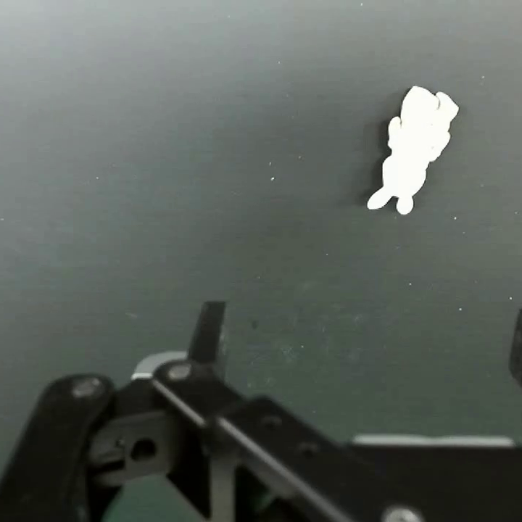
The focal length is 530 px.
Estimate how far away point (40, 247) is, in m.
0.47
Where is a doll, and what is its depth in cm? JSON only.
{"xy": [411, 148], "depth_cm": 40.5}
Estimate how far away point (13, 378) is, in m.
0.55
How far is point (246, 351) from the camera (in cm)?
52.8
